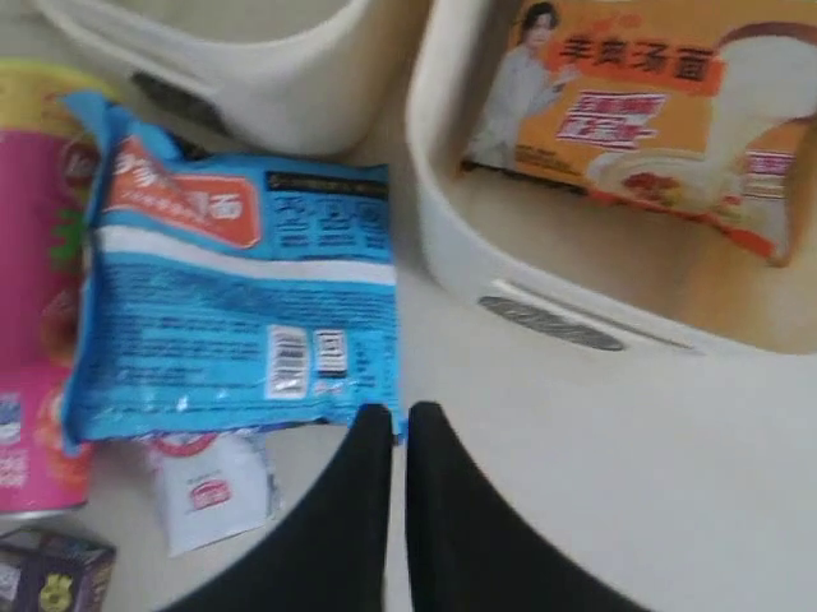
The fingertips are 8.3 inches off the tabletop.
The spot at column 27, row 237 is 2.5 inches above the tabletop.
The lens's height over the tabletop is 13.2 inches.
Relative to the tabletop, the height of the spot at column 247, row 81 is 4.8 inches.
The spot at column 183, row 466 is 1.9 inches above the tabletop.
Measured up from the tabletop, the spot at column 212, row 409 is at 3.2 inches.
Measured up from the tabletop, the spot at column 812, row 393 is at 0.0 inches.
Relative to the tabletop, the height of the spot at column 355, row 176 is 1.4 inches.
